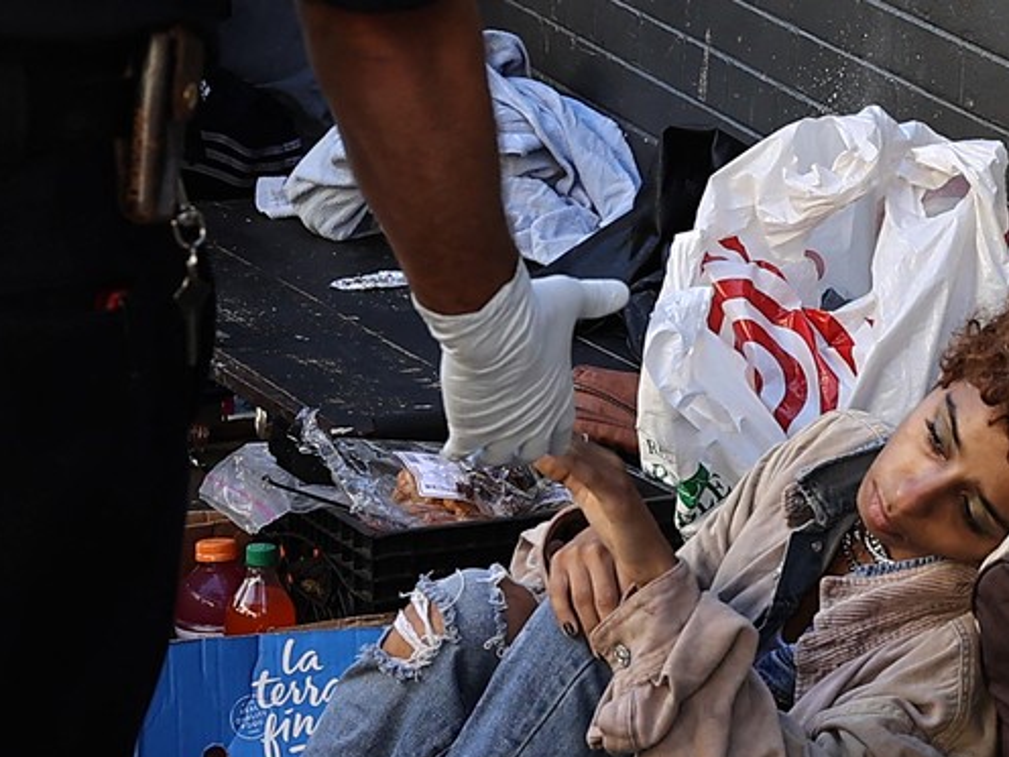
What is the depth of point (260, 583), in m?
4.512
